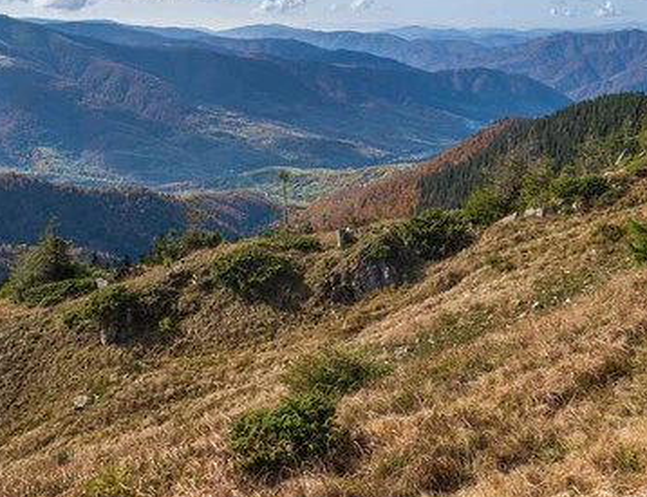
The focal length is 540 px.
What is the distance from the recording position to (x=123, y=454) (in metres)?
11.6

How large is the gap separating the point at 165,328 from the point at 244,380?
942 cm

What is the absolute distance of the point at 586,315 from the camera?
39.6 ft

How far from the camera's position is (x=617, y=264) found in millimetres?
19529

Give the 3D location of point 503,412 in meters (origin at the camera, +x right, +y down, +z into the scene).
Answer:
(2.87, 2.62, 8.36)

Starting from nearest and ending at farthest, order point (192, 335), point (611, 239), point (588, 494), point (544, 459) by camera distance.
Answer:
point (588, 494), point (544, 459), point (611, 239), point (192, 335)

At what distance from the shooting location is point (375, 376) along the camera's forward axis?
529 inches

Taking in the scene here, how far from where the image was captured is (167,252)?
4883cm

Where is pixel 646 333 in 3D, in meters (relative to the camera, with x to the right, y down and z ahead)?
(6.21, 1.65, 9.93)

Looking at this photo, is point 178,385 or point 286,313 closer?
point 178,385

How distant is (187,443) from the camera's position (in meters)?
10.2

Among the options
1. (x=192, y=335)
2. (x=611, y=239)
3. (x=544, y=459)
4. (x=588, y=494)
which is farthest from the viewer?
(x=192, y=335)

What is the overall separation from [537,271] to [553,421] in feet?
49.8

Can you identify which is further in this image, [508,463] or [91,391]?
[91,391]

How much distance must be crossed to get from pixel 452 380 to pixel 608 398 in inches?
128

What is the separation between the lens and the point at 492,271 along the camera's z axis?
974 inches

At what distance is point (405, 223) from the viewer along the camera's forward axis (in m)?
33.9

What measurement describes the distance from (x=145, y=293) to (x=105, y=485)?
83.0 feet

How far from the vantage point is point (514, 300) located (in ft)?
61.5

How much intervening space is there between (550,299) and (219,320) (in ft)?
61.0

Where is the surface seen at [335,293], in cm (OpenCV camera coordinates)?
(73, 258, 3026)

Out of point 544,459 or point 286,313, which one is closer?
point 544,459

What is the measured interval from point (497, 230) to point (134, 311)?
21488 mm
